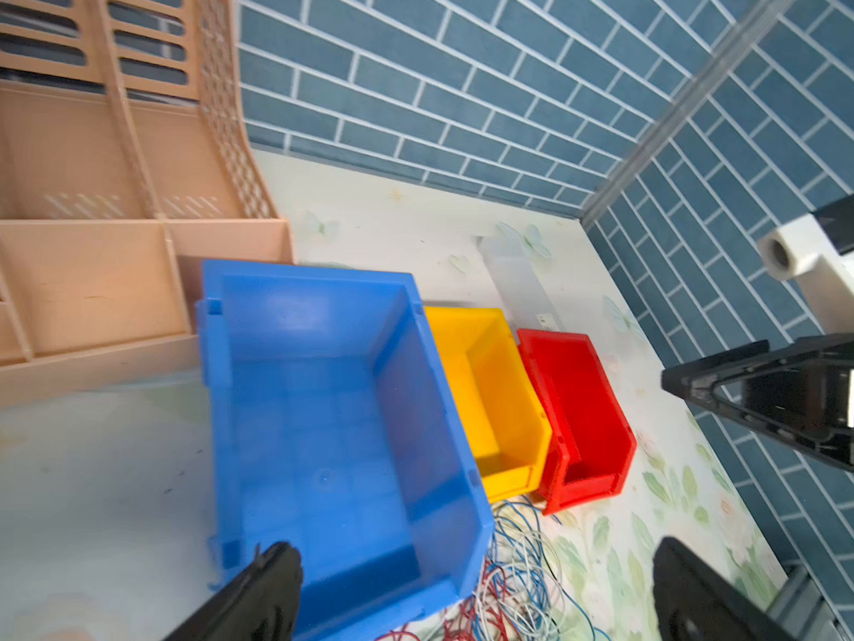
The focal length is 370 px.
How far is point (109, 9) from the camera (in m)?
0.336
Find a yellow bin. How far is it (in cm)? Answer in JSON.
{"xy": [498, 405], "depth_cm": 40.8}
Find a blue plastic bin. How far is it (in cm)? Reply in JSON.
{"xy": [349, 474], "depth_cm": 32.0}
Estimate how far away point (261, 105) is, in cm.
45.4
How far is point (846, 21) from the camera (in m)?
0.512
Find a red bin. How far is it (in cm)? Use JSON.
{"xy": [593, 440], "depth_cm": 44.8}
